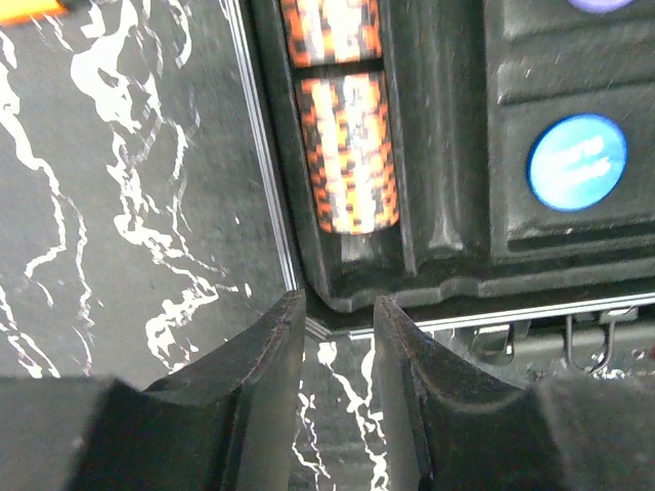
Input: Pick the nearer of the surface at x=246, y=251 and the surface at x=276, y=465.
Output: The surface at x=276, y=465
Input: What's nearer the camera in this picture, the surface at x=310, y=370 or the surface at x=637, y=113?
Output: The surface at x=637, y=113
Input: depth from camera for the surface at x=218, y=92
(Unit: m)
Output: 0.226 m
